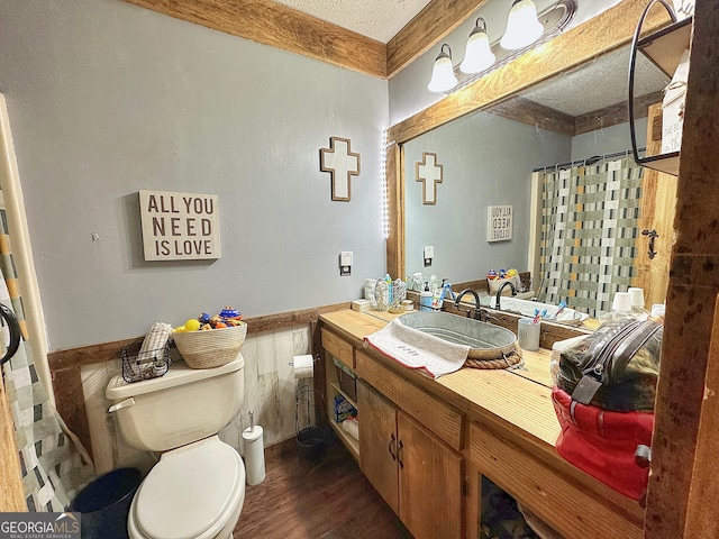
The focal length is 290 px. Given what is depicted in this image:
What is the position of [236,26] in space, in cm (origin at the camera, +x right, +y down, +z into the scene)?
(-59, -118, 142)

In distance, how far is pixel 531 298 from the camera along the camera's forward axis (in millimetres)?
1307

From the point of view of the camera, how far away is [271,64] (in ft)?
5.03

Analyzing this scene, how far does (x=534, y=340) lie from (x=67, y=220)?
1.91m

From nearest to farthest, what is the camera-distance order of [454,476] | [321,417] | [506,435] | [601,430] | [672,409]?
1. [672,409]
2. [601,430]
3. [506,435]
4. [454,476]
5. [321,417]

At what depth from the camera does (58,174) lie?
1154 mm

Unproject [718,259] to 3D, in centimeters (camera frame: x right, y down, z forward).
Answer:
(36, -1, 30)

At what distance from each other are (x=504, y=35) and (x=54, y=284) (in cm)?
204

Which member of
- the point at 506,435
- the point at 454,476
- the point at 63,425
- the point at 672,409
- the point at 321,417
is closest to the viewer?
the point at 672,409

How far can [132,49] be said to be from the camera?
124 cm

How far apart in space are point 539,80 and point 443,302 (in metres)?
1.07

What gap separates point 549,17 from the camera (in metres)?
1.06

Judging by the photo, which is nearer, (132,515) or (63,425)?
(132,515)

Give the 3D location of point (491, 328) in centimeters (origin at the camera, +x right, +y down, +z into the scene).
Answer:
(57, 25, 127)

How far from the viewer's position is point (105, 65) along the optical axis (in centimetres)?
120

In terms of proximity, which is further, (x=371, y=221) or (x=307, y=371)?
(x=371, y=221)

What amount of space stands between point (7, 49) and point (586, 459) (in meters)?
2.11

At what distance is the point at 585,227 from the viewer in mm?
1121

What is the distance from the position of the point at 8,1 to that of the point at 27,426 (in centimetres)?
151

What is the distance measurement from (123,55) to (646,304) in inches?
85.7

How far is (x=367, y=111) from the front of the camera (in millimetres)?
1828

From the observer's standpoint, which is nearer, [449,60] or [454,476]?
[454,476]

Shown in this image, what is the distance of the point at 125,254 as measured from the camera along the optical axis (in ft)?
4.20
